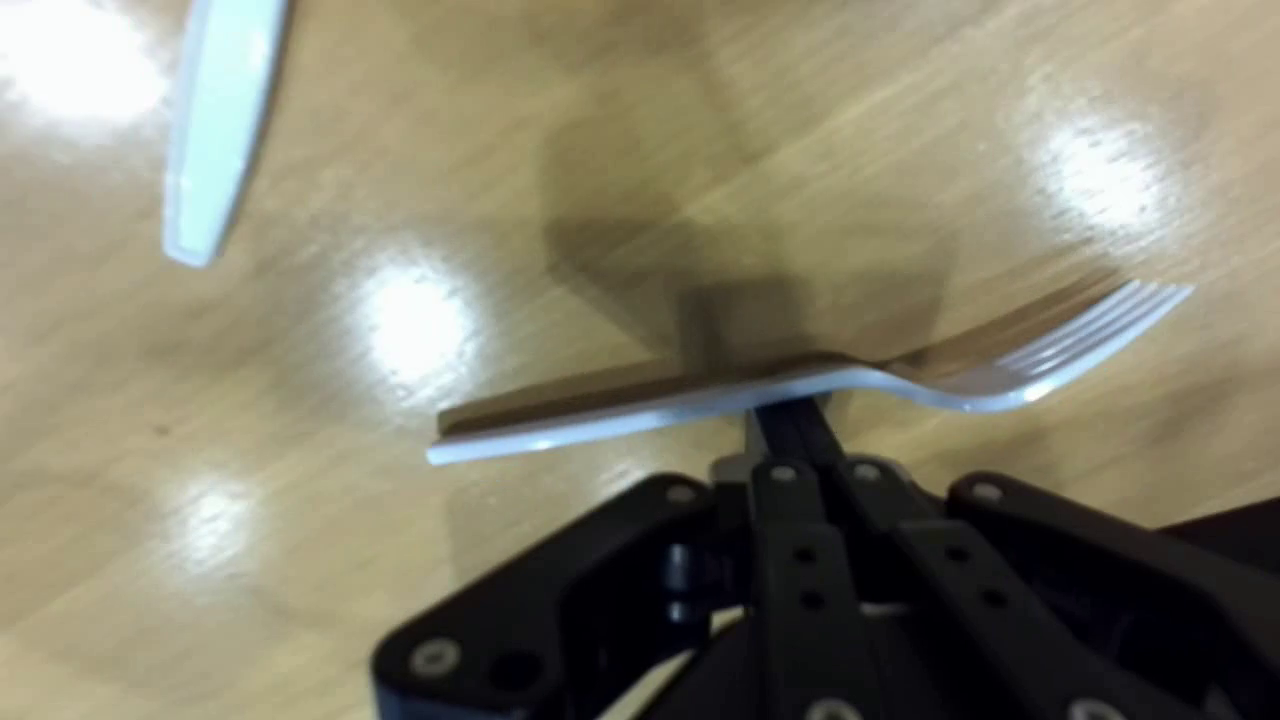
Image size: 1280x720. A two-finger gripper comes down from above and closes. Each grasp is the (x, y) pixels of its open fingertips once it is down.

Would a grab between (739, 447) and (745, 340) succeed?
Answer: No

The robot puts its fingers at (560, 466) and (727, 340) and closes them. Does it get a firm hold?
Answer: No

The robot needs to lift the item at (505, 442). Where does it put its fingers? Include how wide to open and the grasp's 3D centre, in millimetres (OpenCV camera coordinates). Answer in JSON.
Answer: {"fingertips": [[554, 345], [609, 483]], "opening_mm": 39, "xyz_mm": [-14, 12, 162]}

